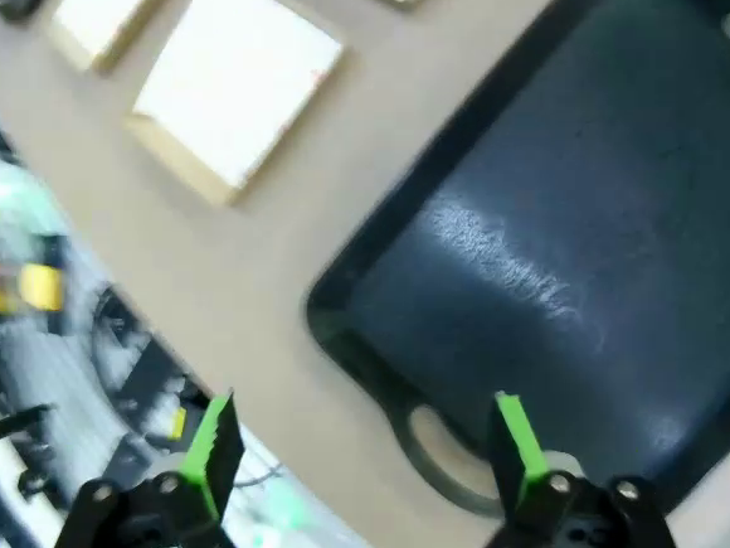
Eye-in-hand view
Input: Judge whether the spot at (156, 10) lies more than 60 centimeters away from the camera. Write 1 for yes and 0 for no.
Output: 0
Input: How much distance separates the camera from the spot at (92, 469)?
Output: It's 58.5 centimeters away.
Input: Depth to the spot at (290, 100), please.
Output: 31.2 centimeters.
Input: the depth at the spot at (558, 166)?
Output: Depth: 26.8 centimeters.
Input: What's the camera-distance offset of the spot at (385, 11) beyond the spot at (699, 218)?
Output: Depth difference is 4.5 centimeters.
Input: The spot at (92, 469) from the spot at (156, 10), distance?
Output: It comes to 64.7 centimeters.
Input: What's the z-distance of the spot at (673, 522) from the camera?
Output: Roughly 25.6 centimeters.
